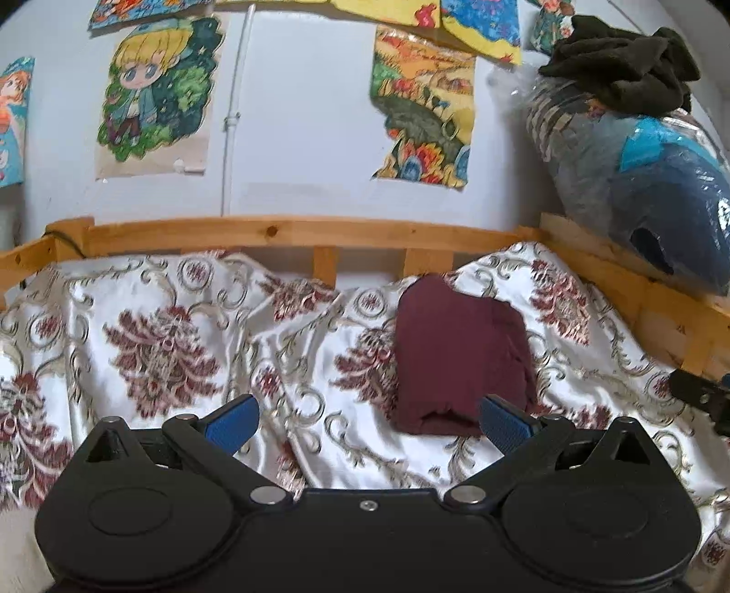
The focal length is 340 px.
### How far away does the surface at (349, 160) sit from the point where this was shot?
0.660 metres.

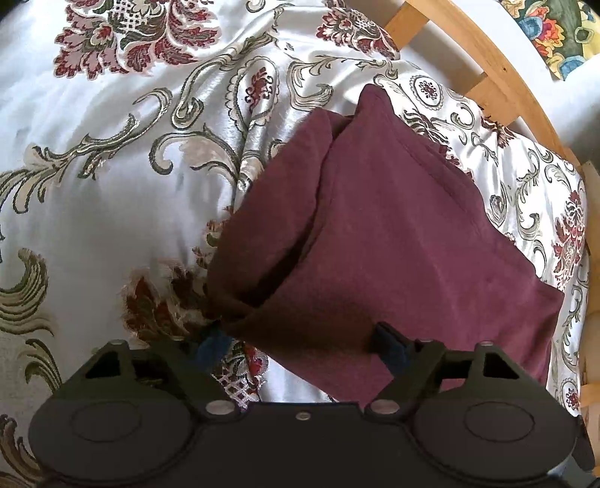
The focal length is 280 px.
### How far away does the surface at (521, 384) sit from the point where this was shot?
0.056 metres.

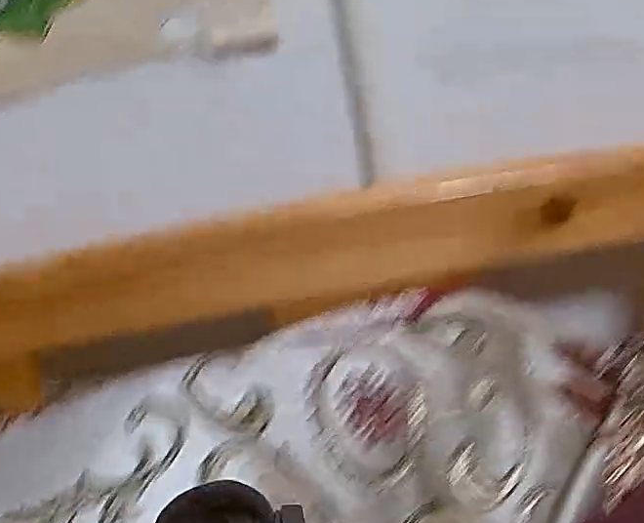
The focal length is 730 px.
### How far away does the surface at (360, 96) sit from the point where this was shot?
0.436 metres.

